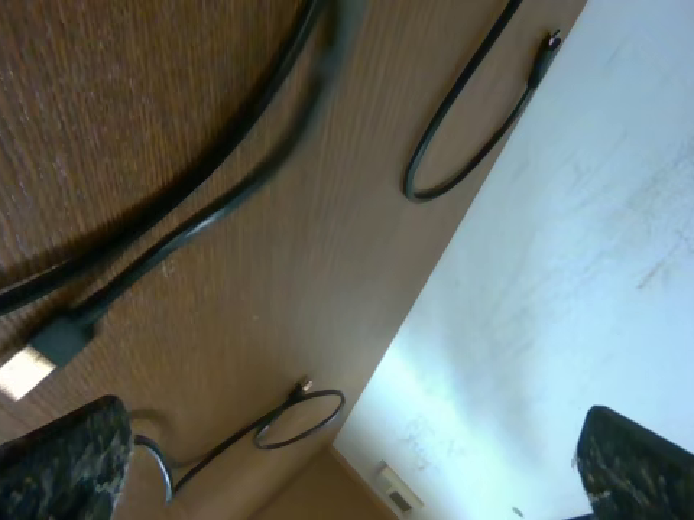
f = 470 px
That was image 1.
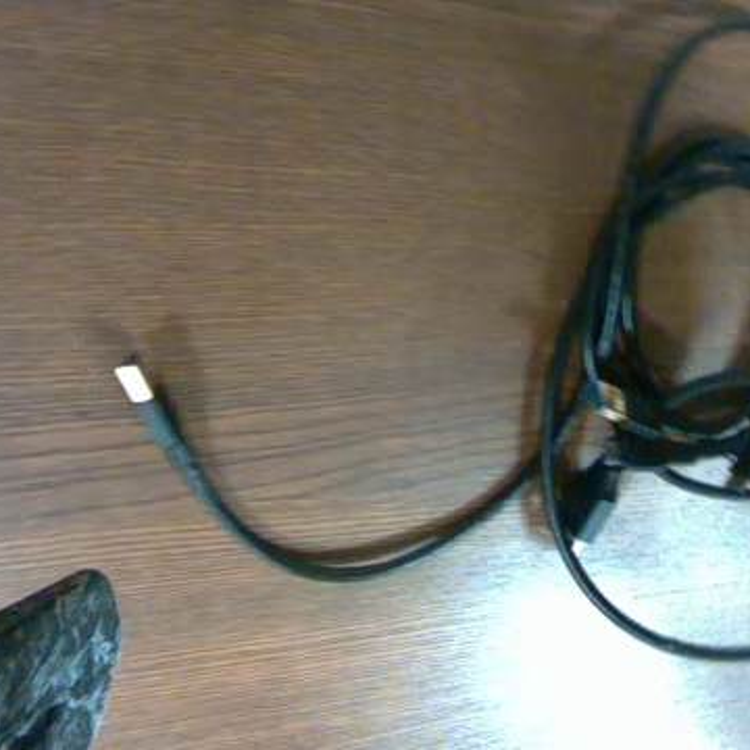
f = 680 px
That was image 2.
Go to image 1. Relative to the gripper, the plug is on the left.
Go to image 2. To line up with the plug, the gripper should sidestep right.
